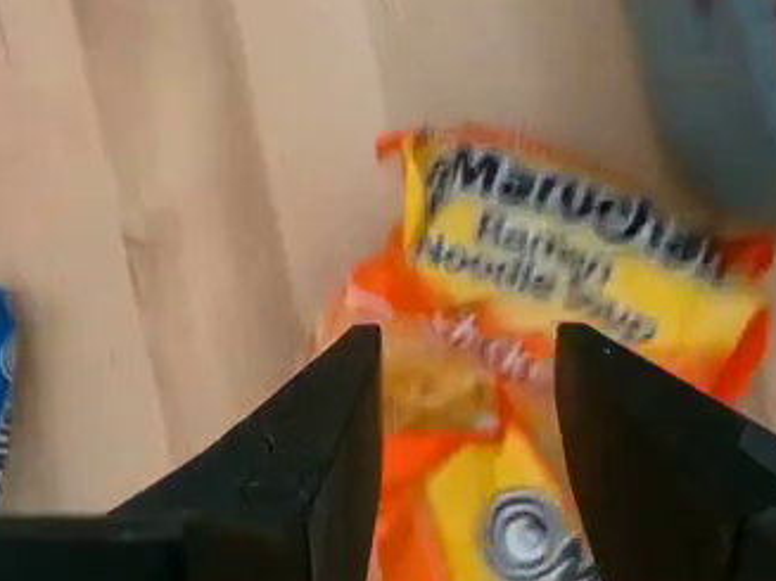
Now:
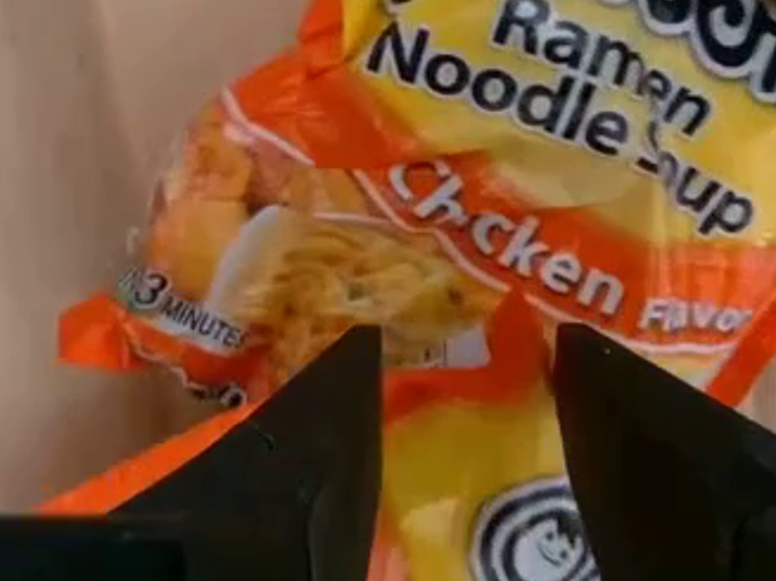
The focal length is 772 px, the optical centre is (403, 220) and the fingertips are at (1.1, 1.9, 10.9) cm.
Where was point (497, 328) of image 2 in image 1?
[497, 408]
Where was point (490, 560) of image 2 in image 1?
[492, 545]
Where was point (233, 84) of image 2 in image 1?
[350, 271]
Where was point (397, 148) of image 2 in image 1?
[435, 301]
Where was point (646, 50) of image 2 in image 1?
[564, 238]
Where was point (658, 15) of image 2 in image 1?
[569, 219]
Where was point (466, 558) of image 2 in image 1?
[479, 544]
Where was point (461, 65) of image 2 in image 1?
[461, 254]
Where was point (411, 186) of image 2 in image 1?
[446, 322]
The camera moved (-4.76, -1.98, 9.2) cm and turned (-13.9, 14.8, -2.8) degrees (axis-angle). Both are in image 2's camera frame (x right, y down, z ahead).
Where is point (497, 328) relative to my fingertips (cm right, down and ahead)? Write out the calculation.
In image 1: (497, 408)
Lens distortion: small
Without the rotation = (497, 408) rotated by (13.9, -14.8, 2.8) degrees = (291, 216)
Parallax in x = 291 - 497 = -206 px
Pixels from centre = 291 - 403 = -112 px
Depth = (focal length × move right - pixels from centre × move ahead) / parallax = (772 × (-4.76) - (-112) × 9.2) / (-206) = (-3674.72 - (-1030.4)) / (-206) = -2644.32 / (-206) = 12.8 cm
Right of the camera = (x - centre x) × depth / focal length = (497 - 403) × 12.8 / 772 = 1.6 cm
Down from the camera = (y - centre y) × depth / focal length = (328 - 220) × 12.8 / 772 = 1.8 cm
Offset = (right, down, depth) - fingertips = (1.6, 1.8, 12.8) - (1.1, 1.9, 10.9) = (0.5, -0.1, 1.9) cm
Is that point where the fingertips would close? no
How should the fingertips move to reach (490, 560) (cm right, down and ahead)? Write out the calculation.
In image 1: (492, 545)
Lens distortion: small
Without the rotation = (492, 545) rotated by (13.9, -14.8, 2.8) degrees = (281, 341)
Parallax in y = 341 - 560 = -219 px
Pixels from centre = 341 - 220 = 121 px
Depth = (focal length × move down - pixels from centre × move ahead) / parallax = (772 × (-1.98) - 121 × 9.2) / (-219) = (-1528.56 - 1113.2) / (-219) = -2641.76 / (-219) = 12.1 cm
Right of the camera = (x - centre x) × depth / focal length = (490 - 403) × 12.1 / 772 = 1.4 cm
Down from the camera = (y - centre y) × depth / focal length = (560 - 220) × 12.1 / 772 = 5.3 cm
Offset = (right, down, depth) - fingertips = (1.4, 5.3, 12.1) - (1.1, 1.9, 10.9) = (0.3, 3.4, 1.2) cm
Is that point where the fingertips would close? no
